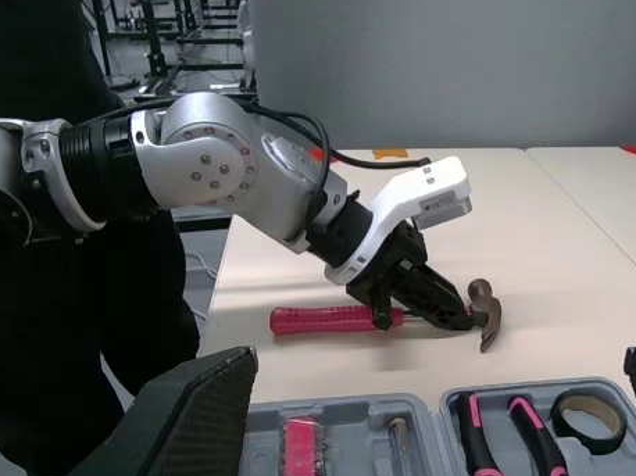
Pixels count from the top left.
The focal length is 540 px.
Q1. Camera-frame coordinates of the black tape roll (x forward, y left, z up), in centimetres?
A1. 33.6, -10.8, -5.2

